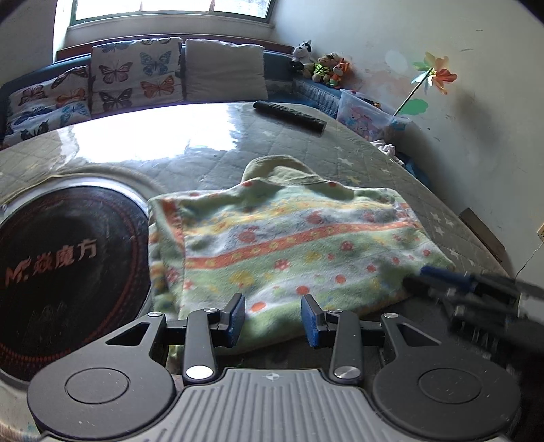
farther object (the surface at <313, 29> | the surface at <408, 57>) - the surface at <313, 29>
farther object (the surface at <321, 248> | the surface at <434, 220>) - the surface at <434, 220>
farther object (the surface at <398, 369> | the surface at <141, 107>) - the surface at <141, 107>
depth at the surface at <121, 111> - 1.17 m
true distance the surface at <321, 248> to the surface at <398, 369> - 0.16 m
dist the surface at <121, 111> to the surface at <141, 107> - 0.13 m
